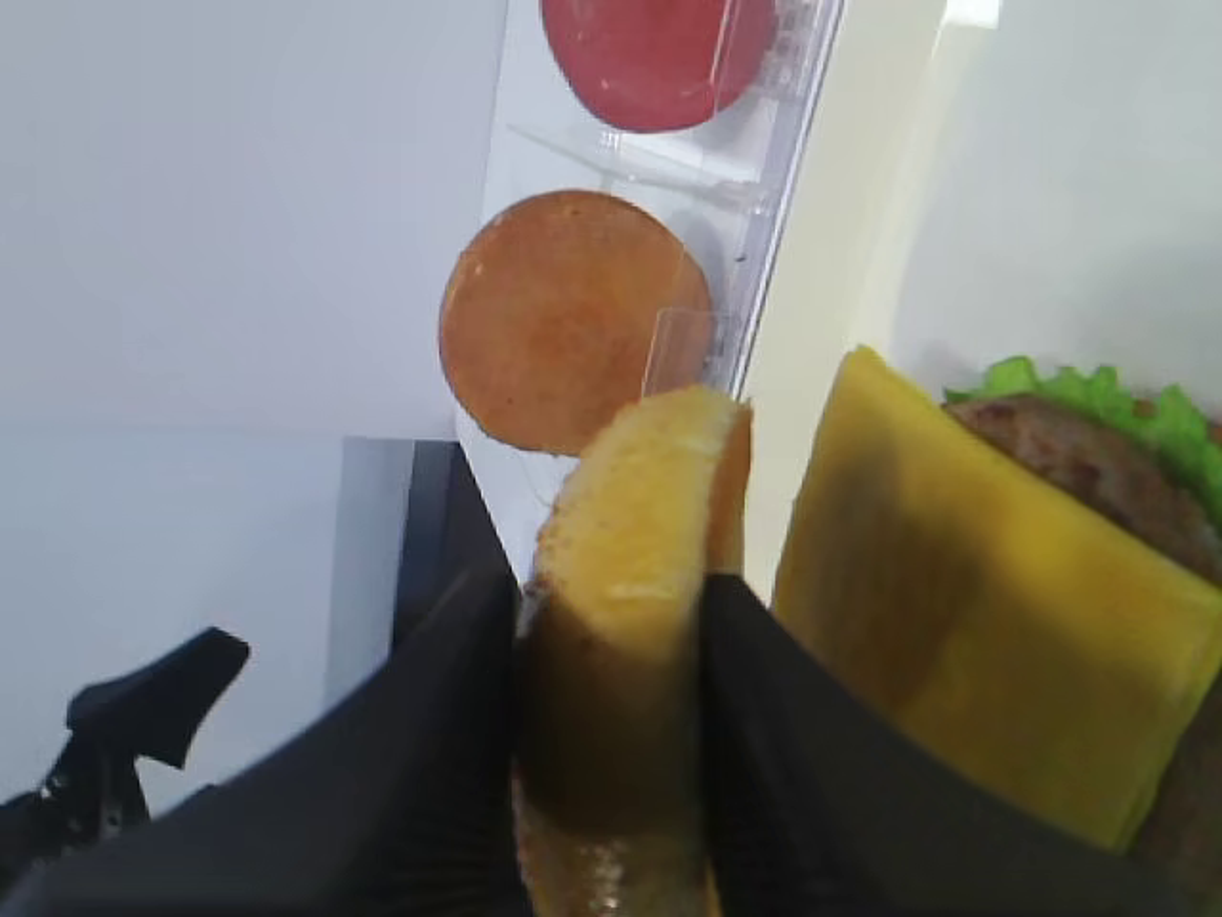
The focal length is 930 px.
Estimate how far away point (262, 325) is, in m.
0.72
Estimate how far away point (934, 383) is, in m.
0.23
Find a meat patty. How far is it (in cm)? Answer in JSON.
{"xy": [1058, 444], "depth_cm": 14.4}
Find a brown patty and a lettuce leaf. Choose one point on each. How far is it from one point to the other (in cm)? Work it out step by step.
Brown patty: pixel (562, 285), depth: about 31.5 cm
Lettuce leaf: pixel (1169, 425), depth: about 14.7 cm
Gap in the image plane: about 11.5 cm
Depth gap = 31.5 - 14.7 = 16.8 cm
Distance = sqrt(gap in the image plane^2 + depth gap^2) = sqrt(11.5^2 + 16.8^2) = 20.4 cm
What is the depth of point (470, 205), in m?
0.75
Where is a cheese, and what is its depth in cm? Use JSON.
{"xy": [1033, 644], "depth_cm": 13.7}
